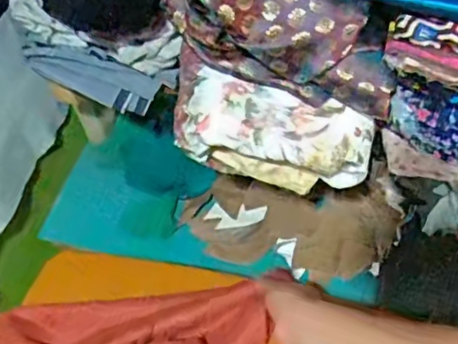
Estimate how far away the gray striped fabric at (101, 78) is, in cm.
64.5
